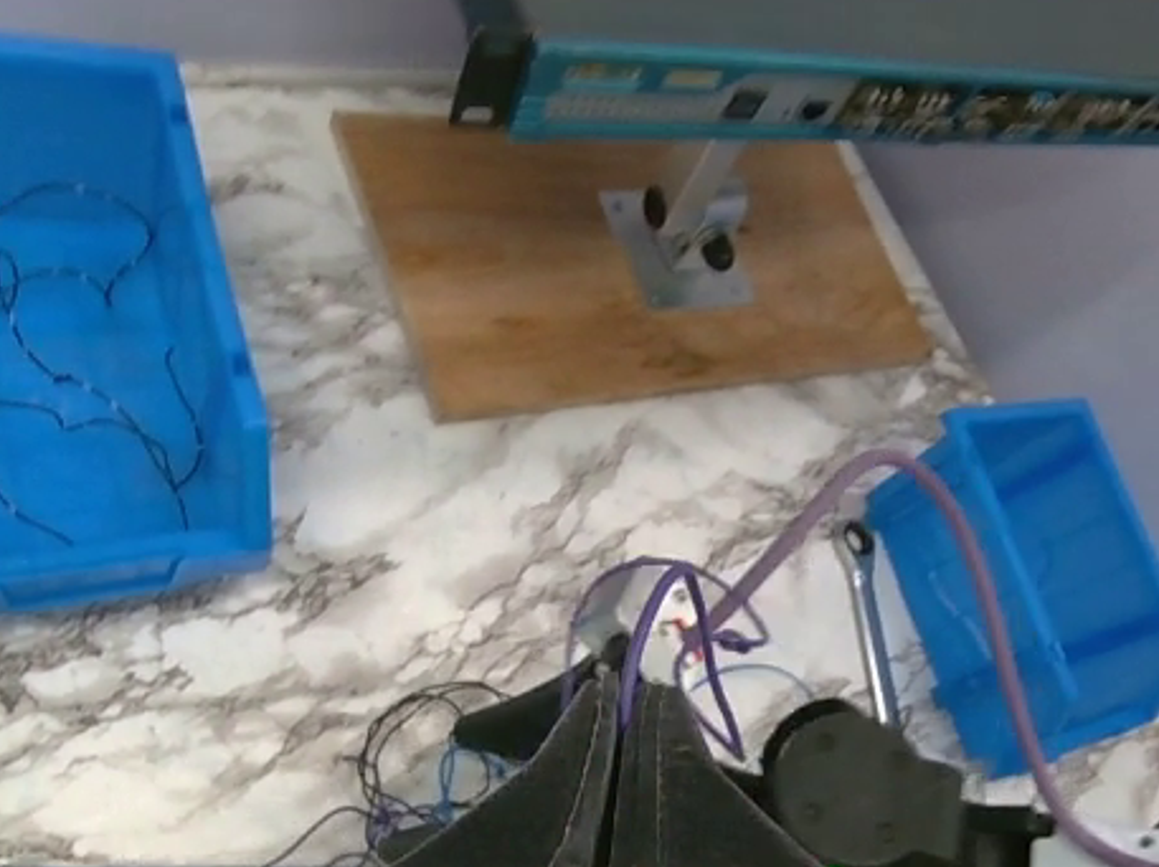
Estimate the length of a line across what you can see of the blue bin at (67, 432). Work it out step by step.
Physical size ≈ 25.4 cm
Edges: (65, 44), (65, 604)
Apparent size = 604 - 44 = 560 px
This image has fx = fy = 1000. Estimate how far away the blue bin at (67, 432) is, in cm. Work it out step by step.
Distance from the camera = focal length × physical size / apparent size = 1000 × 25.4 / 560 = 45.4 cm
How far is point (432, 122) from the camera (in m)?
0.661
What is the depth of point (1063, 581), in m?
0.764
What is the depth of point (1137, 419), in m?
0.802
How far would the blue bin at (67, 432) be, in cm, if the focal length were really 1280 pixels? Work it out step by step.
Distance from the camera = focal length × physical size / apparent size = 1280 × 25.4 / 560 = 58.1 cm
